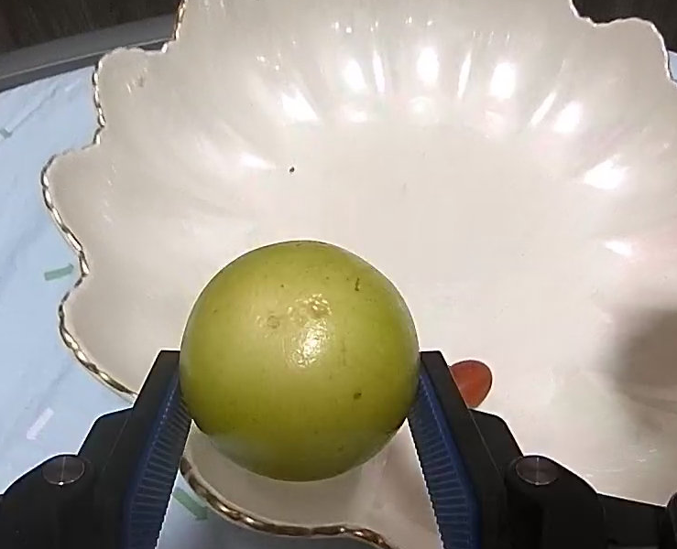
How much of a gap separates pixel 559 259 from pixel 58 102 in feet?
0.932

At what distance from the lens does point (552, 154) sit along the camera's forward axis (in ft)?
0.867

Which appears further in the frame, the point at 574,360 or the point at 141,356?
the point at 574,360

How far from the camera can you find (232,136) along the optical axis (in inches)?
9.84

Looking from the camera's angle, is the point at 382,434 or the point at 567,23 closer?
the point at 382,434

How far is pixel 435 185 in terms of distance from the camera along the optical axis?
0.257 m

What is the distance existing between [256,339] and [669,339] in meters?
0.180

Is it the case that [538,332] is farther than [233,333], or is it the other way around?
[538,332]

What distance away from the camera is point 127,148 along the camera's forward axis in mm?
207

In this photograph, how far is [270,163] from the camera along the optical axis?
0.839 ft

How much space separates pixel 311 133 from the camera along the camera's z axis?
0.265 metres

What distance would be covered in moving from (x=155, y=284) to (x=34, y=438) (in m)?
0.079

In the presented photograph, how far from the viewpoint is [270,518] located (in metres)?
0.120

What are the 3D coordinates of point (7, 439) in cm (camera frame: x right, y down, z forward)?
(-12.7, 6.8, 18.6)

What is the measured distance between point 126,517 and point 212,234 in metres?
0.170

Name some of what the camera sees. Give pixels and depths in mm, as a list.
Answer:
- white scalloped bowl (488, 28): 267 mm

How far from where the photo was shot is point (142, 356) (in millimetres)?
159

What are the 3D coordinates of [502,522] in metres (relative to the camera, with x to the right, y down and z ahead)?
(0.024, 0.036, 0.074)
